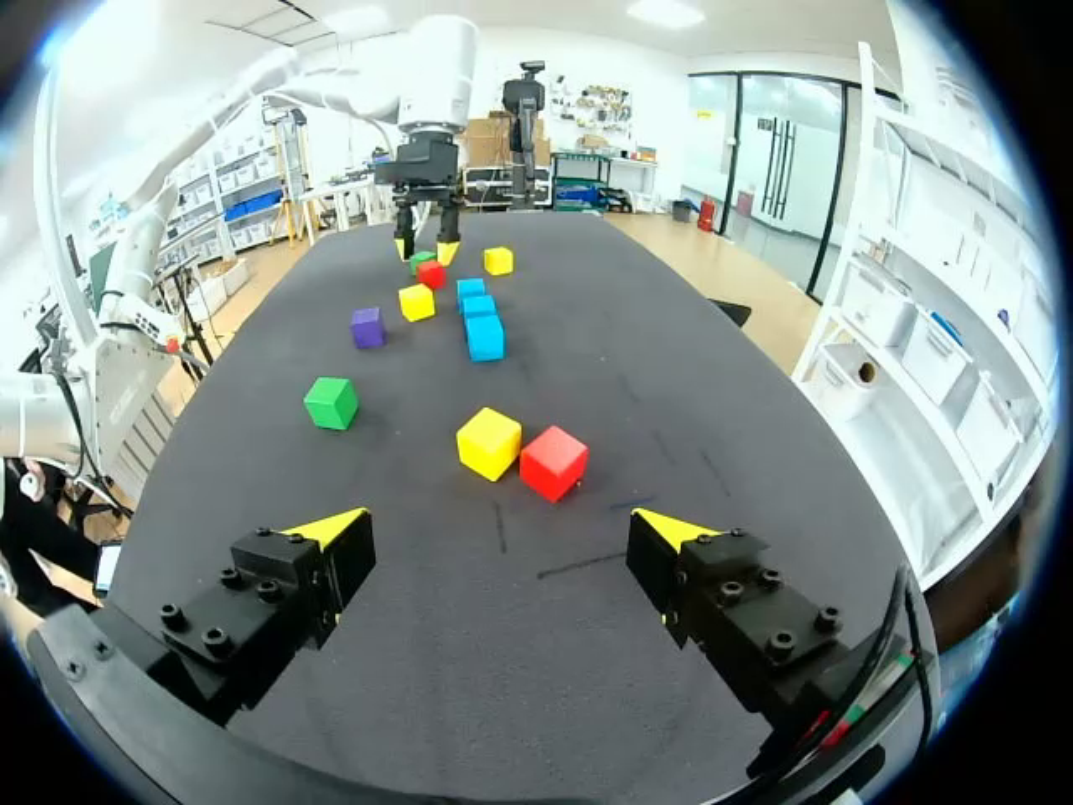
### To get the purple cube near (366, 322) over to the red cube near (554, 460), would it have to move closer to the camera or farther from the camera?
closer

### Could you check if the red cube near (554, 460) is to the left or right of the green cube near (332, 398) in this image?
right

### Would a 7 centimetres gap between the fingers be too small for the yellow cube near (490, 440)? (yes/no)
no

### Tell me whether the red cube near (554, 460) has to head closer to the camera or farther from the camera to reach the blue cube near (482, 327).
farther

### Find the purple cube near (366, 322) in the image. Is the red cube near (554, 460) to the right or left of it?
right

### Which direction in the image, down or up, should the red cube near (554, 460) be moved toward the blue cube near (482, 327)?
up

